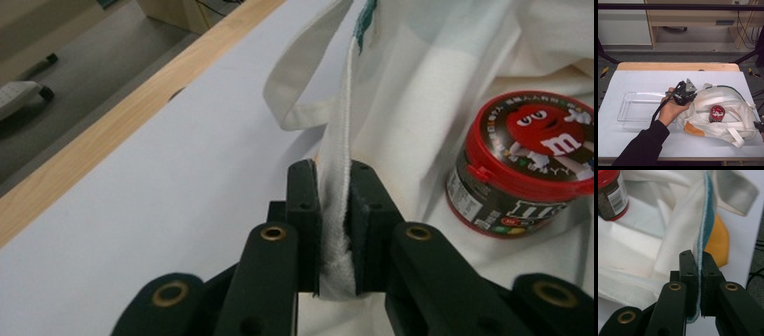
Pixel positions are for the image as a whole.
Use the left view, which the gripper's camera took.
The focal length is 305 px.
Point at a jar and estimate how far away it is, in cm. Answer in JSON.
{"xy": [522, 164], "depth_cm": 15.0}
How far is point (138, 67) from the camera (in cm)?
148.2
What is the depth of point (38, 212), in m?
0.31
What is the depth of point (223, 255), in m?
0.23
